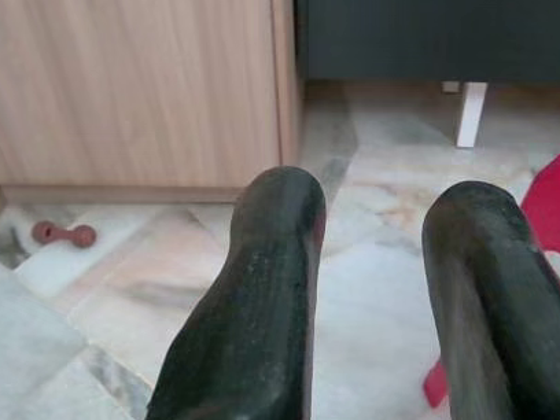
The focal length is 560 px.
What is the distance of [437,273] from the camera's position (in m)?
0.098

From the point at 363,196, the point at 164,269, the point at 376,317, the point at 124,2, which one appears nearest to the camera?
the point at 124,2

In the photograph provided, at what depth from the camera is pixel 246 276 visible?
0.233 feet

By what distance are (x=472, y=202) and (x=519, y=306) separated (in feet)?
0.093

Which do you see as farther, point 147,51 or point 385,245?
point 385,245

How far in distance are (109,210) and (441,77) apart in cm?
65.2

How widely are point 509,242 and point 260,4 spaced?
2.391ft

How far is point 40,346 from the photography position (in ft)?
2.846

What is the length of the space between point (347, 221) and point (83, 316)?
46.6cm

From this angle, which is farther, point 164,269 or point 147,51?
point 164,269

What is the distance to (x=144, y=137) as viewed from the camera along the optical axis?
918 millimetres

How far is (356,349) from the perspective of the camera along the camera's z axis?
32.69 inches

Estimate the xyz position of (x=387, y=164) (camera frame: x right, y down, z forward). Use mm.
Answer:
(223, -96, 1142)

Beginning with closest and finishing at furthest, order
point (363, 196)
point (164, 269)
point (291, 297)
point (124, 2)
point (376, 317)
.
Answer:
point (291, 297), point (124, 2), point (376, 317), point (164, 269), point (363, 196)

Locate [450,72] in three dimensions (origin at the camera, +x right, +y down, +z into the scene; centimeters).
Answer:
(30.2, -24.5, 95.7)

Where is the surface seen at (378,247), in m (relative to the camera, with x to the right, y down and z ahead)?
(0.172, 0.065, 0.973)

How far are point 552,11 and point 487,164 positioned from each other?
347mm

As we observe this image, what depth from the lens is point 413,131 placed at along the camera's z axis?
1217mm

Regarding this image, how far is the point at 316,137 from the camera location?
3.990ft

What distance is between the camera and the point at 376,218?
102.5 centimetres

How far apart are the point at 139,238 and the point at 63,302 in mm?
162

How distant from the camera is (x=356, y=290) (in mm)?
911
